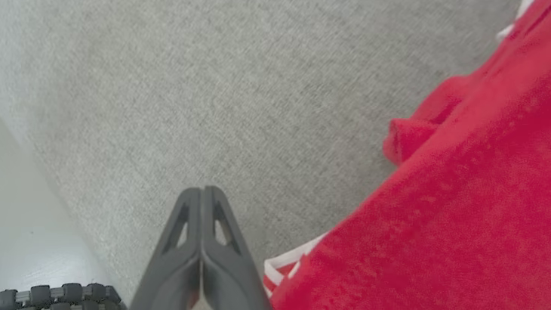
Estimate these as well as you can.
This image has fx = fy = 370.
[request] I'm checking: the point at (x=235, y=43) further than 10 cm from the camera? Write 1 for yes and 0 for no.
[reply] 1
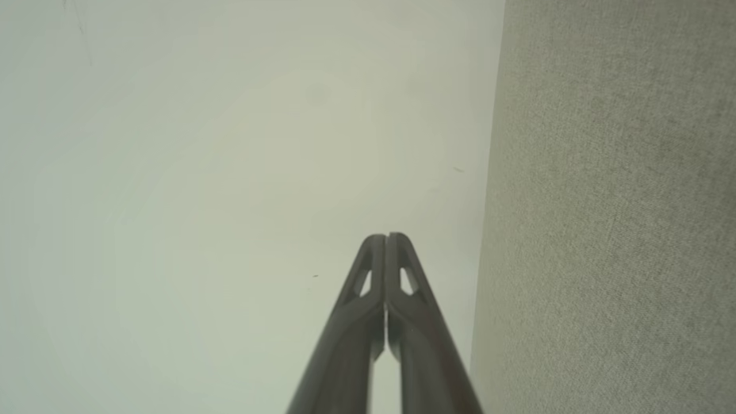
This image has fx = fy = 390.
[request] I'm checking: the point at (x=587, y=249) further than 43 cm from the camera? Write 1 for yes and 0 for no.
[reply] 0
